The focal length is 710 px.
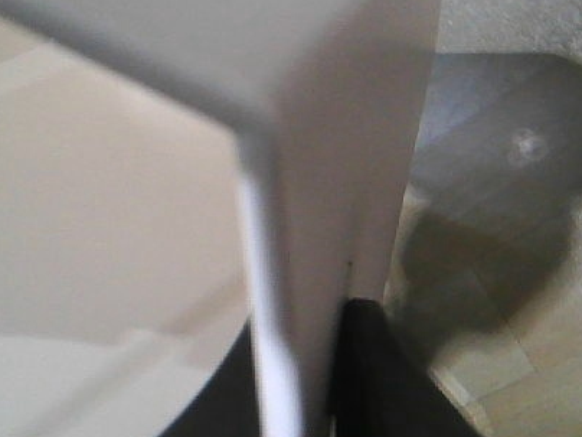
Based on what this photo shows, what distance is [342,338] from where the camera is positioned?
0.104m

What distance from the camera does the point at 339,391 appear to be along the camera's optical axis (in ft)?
0.312

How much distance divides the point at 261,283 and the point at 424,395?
0.028 m

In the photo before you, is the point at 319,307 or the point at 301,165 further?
the point at 319,307

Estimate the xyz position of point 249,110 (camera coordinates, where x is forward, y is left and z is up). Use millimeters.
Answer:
(58, 3, 9)

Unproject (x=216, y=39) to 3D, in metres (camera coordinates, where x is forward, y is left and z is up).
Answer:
(0.085, 0.009, 0.022)

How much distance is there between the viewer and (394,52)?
124 millimetres

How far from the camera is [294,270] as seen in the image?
2.90 inches

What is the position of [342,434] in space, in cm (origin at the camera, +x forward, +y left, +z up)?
(9.0, -0.6, -2.6)

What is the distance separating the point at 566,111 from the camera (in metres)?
0.614

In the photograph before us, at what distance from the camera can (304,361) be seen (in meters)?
0.105

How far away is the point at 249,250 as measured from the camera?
0.070 m

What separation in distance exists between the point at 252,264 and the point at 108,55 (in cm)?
2.4

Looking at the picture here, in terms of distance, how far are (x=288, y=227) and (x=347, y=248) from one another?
0.149 feet

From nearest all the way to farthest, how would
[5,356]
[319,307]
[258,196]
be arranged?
[258,196] < [319,307] < [5,356]

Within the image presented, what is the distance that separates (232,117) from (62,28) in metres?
0.015

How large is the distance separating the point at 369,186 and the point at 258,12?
0.194 ft

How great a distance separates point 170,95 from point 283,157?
0.076ft

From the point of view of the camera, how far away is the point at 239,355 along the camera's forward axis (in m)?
0.097

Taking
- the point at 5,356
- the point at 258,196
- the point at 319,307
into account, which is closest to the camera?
the point at 258,196

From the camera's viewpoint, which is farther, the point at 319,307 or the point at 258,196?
the point at 319,307

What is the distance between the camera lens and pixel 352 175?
0.102 meters
